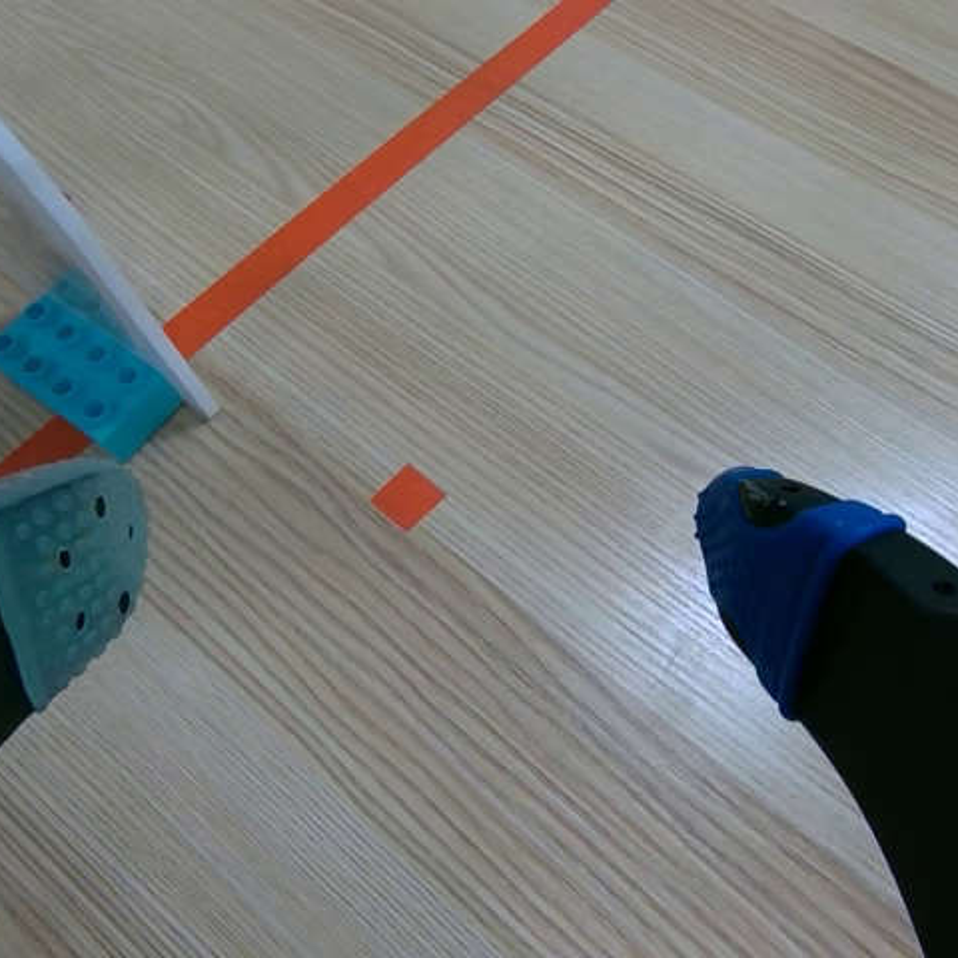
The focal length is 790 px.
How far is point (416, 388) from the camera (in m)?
0.306
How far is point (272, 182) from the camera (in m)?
0.350
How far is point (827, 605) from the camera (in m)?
0.094
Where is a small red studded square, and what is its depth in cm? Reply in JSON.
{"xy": [406, 499], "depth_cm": 28.7}
